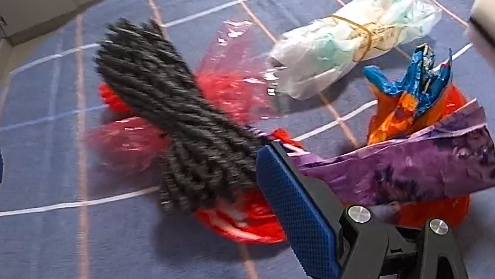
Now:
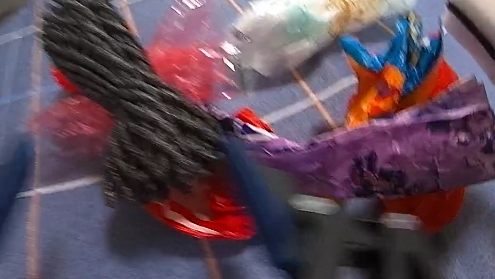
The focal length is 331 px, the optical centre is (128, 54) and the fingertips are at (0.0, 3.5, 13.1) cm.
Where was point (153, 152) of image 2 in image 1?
[208, 167]
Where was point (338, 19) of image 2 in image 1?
[361, 47]
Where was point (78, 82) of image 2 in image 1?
[135, 105]
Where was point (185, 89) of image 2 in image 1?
[229, 111]
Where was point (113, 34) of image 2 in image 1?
[166, 61]
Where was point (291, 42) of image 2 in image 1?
[320, 70]
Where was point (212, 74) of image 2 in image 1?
[252, 98]
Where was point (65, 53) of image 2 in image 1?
[122, 78]
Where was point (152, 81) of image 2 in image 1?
[203, 105]
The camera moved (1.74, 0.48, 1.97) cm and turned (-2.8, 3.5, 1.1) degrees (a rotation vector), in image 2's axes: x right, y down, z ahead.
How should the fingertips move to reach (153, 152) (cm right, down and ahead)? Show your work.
In image 1: (208, 167)
Lens distortion: too large to triangulate
Estimated depth ≈ 11.8 cm
Right of the camera = (x - centre x) × depth / focal length = (153 - 128) × 11.8 / 331 = 0.9 cm
Down from the camera = (y - centre y) × depth / focal length = (152 - 54) × 11.8 / 331 = 3.5 cm
From the fingertips = (right, down, depth) - fingertips = (0.9, 3.5, 11.8) - (0.0, 3.5, 13.1) = (0.9, 0.0, -1.3) cm
Would the fingertips close on that exact spot? yes
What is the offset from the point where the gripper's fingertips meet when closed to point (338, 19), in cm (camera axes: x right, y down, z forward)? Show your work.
In image 1: (361, 47)
Lens distortion: too large to triangulate
Estimated depth ≈ 18.2 cm
Right of the camera ≈ 13.6 cm
Down from the camera ≈ -2.3 cm
From the fingertips = (right, down, depth) - fingertips = (13.6, -2.3, 18.2) - (0.0, 3.5, 13.1) = (13.6, -5.8, 5.1) cm
Would the fingertips close on that exact spot? no
